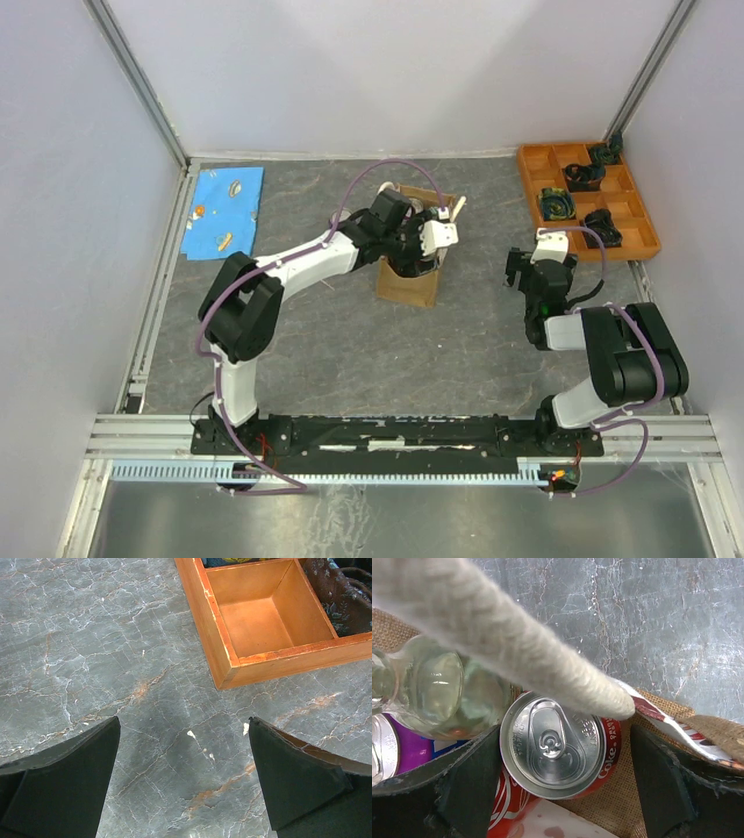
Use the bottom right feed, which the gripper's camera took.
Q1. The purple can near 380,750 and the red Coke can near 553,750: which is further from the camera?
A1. The purple can

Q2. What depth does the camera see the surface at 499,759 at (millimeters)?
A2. 134 mm

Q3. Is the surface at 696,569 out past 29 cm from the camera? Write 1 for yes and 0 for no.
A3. 0

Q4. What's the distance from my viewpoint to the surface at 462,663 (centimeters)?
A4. 13.2 cm

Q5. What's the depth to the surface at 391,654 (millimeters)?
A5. 108 mm

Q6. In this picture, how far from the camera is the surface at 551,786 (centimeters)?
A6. 12.4 cm

